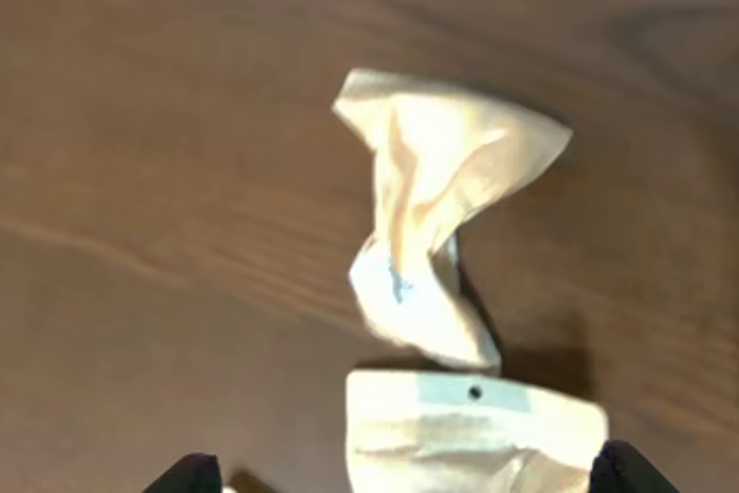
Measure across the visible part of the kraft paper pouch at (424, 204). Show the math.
True size ≈ 16.2 cm
Edges: (384, 336), (461, 87)
Size in pixels = √((461 - 384)² + (336 - 87)²) = 261 px
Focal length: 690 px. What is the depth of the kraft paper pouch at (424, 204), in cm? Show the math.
Depth = focal length × true size / size in pixels = 690 × 16.2 / 261 = 42.8 cm
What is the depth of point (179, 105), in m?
0.50
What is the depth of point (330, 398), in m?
0.43
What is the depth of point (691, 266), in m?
0.43
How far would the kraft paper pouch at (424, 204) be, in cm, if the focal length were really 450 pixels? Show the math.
Depth = focal length × true size / size in pixels = 450 × 16.2 / 261 = 27.9 cm
